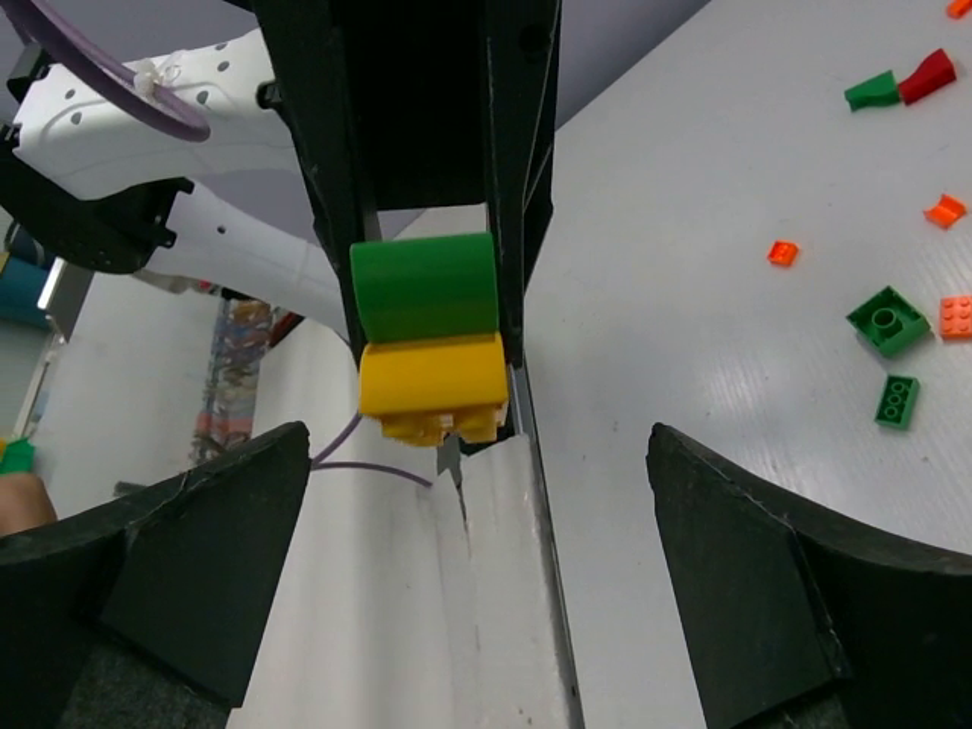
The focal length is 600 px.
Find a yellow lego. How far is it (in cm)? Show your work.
Location: (430, 388)
Opposite edges: (361, 400), (506, 386)
Size in the image = sqrt((506 - 361)**2 + (400 - 386)**2) = 146 px
Actual size ~ 3.1 cm
Depth = focal length * actual size / size in the image = 600 * 3.1 / 146 = 12.7 cm
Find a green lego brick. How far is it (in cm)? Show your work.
Location: (886, 319)
Opposite edges: (868, 300), (911, 343)
Size in the image = sqrt((911 - 868)**2 + (343 - 300)**2) = 61 px
Actual size ~ 3.6 cm
Depth = focal length * actual size / size in the image = 600 * 3.6 / 61 = 35.4 cm
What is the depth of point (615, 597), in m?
0.461
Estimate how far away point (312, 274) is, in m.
0.495
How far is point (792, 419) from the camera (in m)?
0.411
